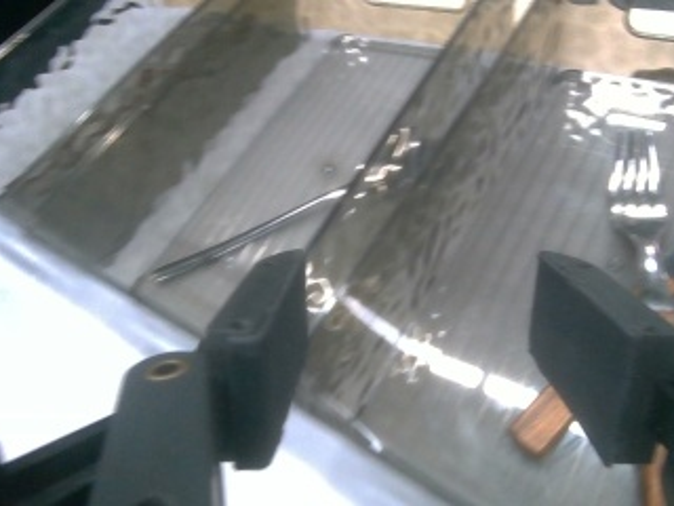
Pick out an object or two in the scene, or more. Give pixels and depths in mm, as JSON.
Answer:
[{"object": "fork", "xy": [637, 201], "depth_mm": 222}]

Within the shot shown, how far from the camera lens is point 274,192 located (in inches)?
11.91

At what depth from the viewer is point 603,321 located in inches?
2.84

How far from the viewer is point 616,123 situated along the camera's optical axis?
251mm

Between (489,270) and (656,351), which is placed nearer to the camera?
(656,351)

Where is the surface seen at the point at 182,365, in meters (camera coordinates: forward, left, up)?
(0.071, 0.023, -0.017)

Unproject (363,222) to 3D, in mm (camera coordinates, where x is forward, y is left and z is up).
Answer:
(179, -11, 12)

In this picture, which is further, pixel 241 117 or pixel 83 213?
pixel 241 117

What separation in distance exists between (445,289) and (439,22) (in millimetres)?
203

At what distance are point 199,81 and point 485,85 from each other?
199 mm

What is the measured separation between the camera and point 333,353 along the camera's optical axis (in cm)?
17.3

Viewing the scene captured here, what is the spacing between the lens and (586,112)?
0.26 metres

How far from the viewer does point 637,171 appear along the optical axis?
0.758ft

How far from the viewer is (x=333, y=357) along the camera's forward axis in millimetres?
174

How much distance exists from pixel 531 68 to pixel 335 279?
0.18 metres

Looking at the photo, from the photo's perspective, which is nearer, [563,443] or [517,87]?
[563,443]

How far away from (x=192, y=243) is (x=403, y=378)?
16.4 centimetres

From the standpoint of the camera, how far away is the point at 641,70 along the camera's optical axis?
0.842 feet
